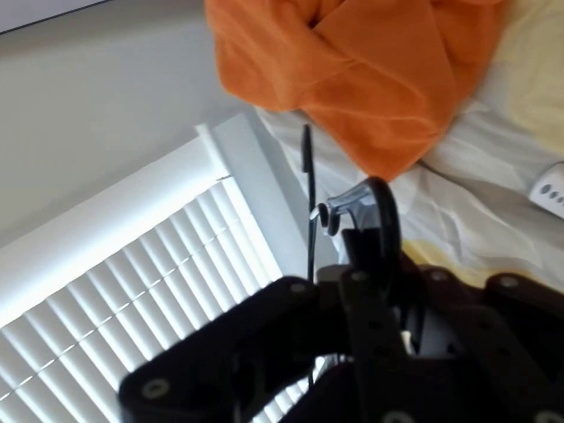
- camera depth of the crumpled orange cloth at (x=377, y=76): 0.516m
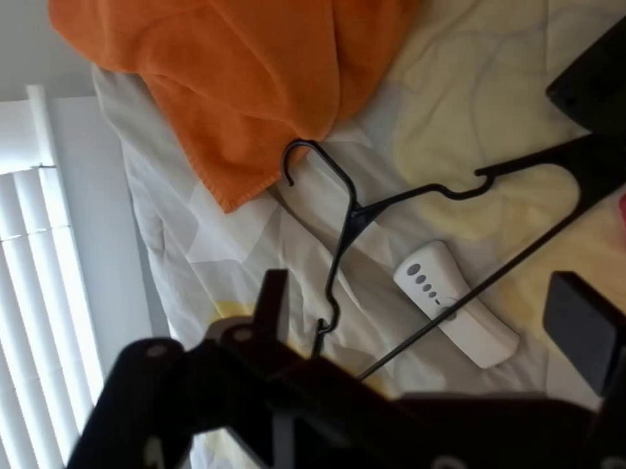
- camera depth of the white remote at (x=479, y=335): 0.433m
